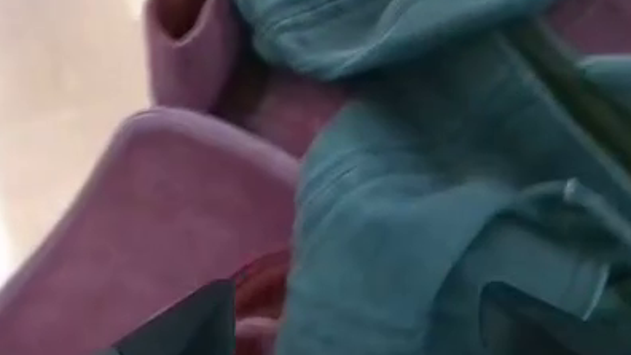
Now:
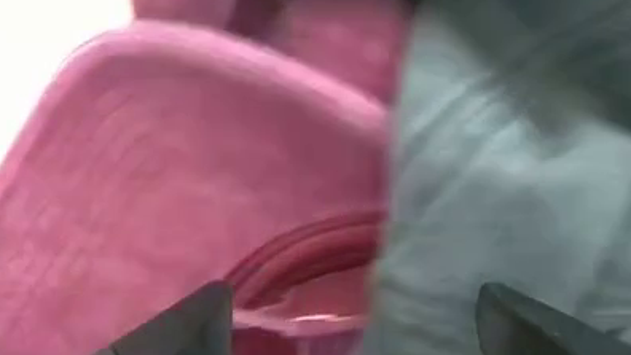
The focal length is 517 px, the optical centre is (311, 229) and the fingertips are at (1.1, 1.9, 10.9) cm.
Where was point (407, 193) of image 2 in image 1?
[299, 225]
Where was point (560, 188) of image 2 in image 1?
[403, 223]
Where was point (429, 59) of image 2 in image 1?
[340, 129]
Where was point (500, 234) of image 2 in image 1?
[359, 258]
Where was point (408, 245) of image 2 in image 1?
[301, 265]
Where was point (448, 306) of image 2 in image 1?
[331, 313]
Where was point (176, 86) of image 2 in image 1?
[177, 152]
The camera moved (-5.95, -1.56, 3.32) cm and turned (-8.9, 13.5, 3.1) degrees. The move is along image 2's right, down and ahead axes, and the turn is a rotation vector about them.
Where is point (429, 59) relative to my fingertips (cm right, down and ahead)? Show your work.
Same point in image 1: (340, 129)
Lens distortion: small
Corrected for the turn = (340, 129) rotated by (8.9, -13.5, -3.1) degrees = (207, 42)
Shift in x = 207 - 429 = -222 px
Pixels from centre = 207 - 311 = -104 px
Depth = (focal length * move right - pixels from centre * move ahead) / shift = (517 * (-5.95) - (-104) * 3.32) / (-222) = (-3076.15 - (-345.28)) / (-222) = -2730.87 / (-222) = 12.3 cm
Right of the camera = (x - centre x) * depth / focal length = (429 - 311) * 12.3 / 517 = 2.8 cm
Down from the camera = (y - centre y) * depth / focal length = (59 - 229) * 12.3 / 517 = -4.0 cm
From the fingertips = (right, down, depth) - fingertips = (2.8, -4.0, 12.3) - (1.1, 1.9, 10.9) = (1.7, -5.9, 1.4) cm
Between the fingers? no
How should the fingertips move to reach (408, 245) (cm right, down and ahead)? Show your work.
Same point in image 1: (301, 265)
Lens distortion: small
Corrected for the turn = (301, 265) rotated by (8.9, -13.5, -3.1) degrees = (176, 188)
Shift in x = 176 - 408 = -232 px
Pixels from centre = 176 - 311 = -135 px
Depth = (focal length * move right - pixels from centre * move ahead) / shift = (517 * (-5.95) - (-135) * 3.32) / (-232) = (-3076.15 - (-448.2)) / (-232) = -2627.95 / (-232) = 11.3 cm
Right of the camera = (x - centre x) * depth / focal length = (408 - 311) * 11.3 / 517 = 2.1 cm
Down from the camera = (y - centre y) * depth / focal length = (245 - 229) * 11.3 / 517 = 0.3 cm
From the fingertips = (right, down, depth) - fingertips = (2.1, 0.3, 11.3) - (1.1, 1.9, 10.9) = (1.0, -1.6, 0.4) cm
Between the fingers? maybe
